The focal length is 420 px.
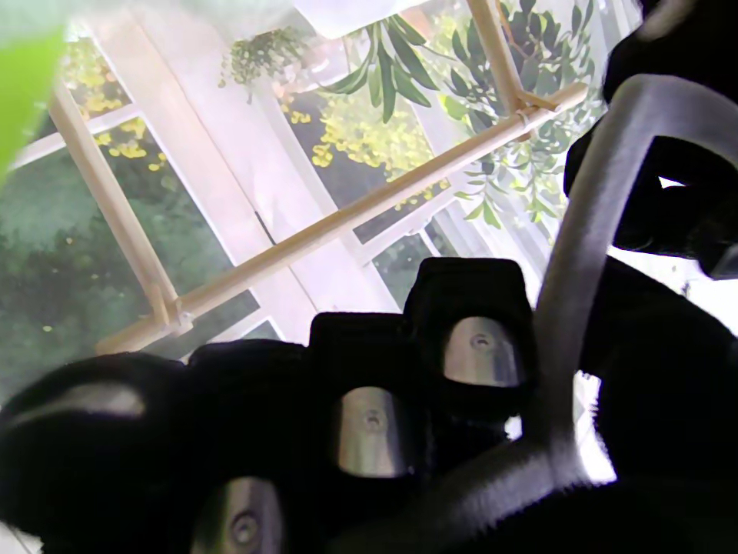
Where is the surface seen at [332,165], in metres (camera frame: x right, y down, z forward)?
(-0.040, -0.121, 0.457)

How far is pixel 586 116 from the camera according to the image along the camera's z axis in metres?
0.673

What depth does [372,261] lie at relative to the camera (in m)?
0.465

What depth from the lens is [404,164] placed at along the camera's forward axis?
20.04 inches

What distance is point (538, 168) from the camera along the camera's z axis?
65.4 centimetres

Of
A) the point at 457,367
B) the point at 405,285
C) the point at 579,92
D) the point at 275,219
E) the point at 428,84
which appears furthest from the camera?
the point at 428,84

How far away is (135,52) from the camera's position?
0.369 m

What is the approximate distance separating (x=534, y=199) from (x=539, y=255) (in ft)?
0.291

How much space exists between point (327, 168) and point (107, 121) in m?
0.208

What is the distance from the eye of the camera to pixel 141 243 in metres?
0.252

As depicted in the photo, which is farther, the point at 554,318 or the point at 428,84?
the point at 428,84

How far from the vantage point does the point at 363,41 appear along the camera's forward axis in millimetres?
494

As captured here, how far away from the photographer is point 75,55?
0.346 m

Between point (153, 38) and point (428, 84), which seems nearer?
point (153, 38)

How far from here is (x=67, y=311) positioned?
330mm

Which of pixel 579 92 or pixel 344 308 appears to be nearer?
pixel 579 92

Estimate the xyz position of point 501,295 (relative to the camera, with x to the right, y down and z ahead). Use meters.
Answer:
(0.031, 0.004, 0.099)

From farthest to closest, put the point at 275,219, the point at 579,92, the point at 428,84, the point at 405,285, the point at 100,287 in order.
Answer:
1. the point at 428,84
2. the point at 405,285
3. the point at 275,219
4. the point at 100,287
5. the point at 579,92

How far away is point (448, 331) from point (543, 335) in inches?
0.88

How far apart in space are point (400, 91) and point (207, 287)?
0.381m

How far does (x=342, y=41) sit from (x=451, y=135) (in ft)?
0.587

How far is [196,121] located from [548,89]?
1.678 feet

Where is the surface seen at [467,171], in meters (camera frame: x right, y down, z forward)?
(0.130, -0.140, 0.568)
